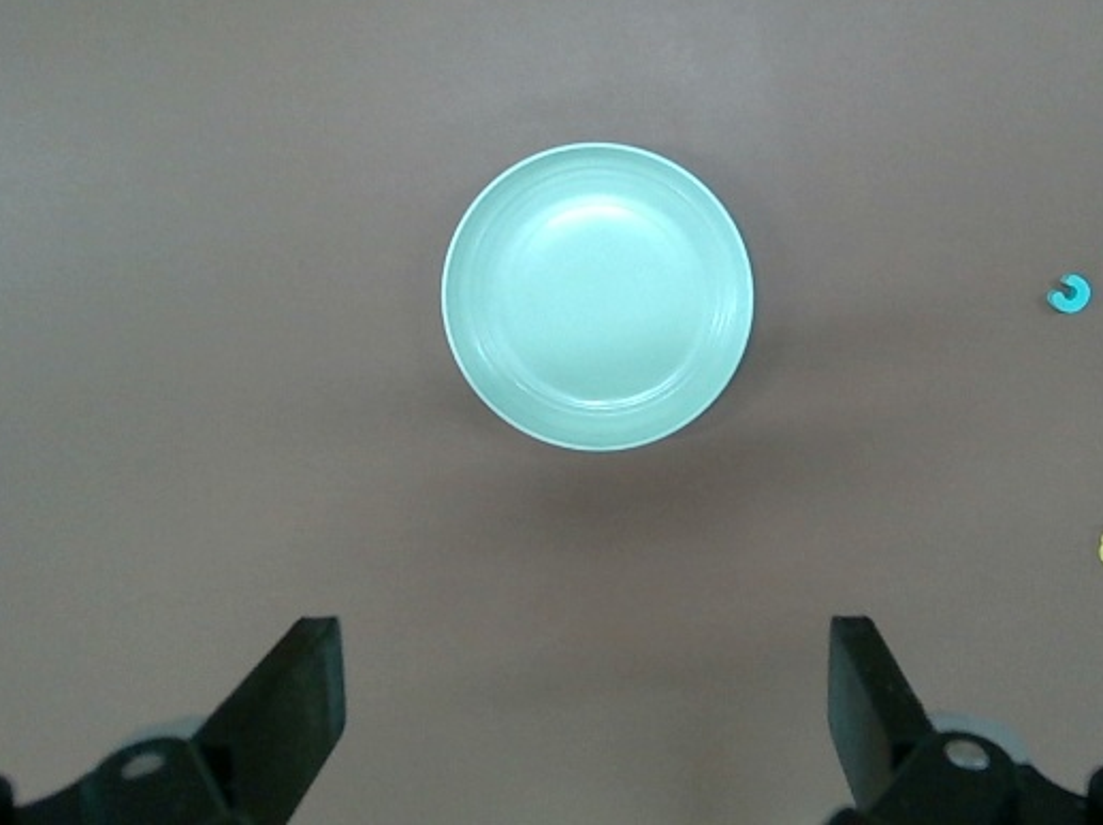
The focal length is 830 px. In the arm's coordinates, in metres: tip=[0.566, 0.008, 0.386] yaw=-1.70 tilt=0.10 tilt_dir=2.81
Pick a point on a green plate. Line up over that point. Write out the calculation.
Green plate: at (596, 299)
Going straight down, the gripper lands at: (636, 308)
Gap right in the picture ≈ -0.026 m
Gap up in the picture ≈ 0.007 m
Picture right, in the arm's axes = (cos(yaw), sin(yaw)) = (cos(-1.70), sin(-1.70)) = (-0.129, -0.992)
Picture up, in the arm's axes = (-sin(yaw), cos(yaw)) = (0.992, -0.129)
Move = gap right * picture right + gap up * picture up = -0.026 * (-0.129, -0.992) + 0.007 * (0.992, -0.129) = (0.010, 0.025) m
Goal = tip + move = (0.566, 0.008) + (0.010, 0.025) = (0.576, 0.033) m
Length of the move = sqrt(0.010^2 + 0.025^2) = 0.027 m
Lined up before moving (within 0.02 m)? 0.027 >= 0.02, so no
